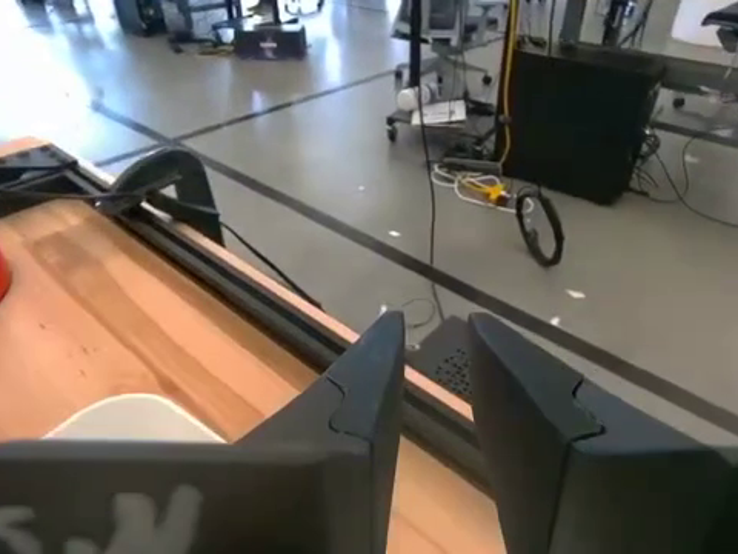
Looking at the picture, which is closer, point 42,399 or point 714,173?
point 42,399

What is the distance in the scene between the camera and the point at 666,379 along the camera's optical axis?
1.357 meters

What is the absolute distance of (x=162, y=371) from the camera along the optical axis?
312 millimetres

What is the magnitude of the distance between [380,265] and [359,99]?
1797 millimetres

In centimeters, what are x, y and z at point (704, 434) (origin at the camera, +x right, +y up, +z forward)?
(85.8, -40.2, 121.6)

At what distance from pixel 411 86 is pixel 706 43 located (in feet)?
5.147

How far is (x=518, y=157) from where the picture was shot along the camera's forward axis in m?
2.215

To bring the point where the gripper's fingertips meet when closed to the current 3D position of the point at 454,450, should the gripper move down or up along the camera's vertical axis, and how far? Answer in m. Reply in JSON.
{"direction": "down", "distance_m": 0.068}

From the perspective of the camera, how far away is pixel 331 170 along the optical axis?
7.997 ft

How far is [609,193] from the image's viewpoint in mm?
2061

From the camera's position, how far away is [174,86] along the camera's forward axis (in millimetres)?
3479

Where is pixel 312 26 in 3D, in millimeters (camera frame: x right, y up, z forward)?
(-533, 2406, 4834)

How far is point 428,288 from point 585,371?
57.1 centimetres

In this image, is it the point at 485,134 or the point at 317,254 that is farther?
the point at 485,134

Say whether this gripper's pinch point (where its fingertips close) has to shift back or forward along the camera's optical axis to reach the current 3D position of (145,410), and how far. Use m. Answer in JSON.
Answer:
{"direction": "forward", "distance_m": 0.080}

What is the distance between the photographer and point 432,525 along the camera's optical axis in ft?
0.753

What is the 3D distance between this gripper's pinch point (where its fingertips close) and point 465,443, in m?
0.158

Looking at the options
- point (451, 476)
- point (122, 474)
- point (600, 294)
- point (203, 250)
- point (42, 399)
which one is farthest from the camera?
point (600, 294)

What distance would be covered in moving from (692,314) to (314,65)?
3.239 meters

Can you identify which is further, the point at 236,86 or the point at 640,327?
the point at 236,86

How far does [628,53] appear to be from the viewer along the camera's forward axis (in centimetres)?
195.2

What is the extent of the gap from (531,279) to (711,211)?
1.014 meters

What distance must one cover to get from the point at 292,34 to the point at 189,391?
4.166m

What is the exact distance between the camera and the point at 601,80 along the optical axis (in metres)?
1.848

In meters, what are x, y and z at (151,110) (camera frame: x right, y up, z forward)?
(-1.323, 1.019, 3.114)

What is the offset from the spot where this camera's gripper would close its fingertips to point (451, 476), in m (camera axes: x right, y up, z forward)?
(0.025, -0.081, 0.141)

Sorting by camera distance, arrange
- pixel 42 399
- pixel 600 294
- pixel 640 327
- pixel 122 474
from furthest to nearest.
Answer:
pixel 600 294 → pixel 640 327 → pixel 42 399 → pixel 122 474
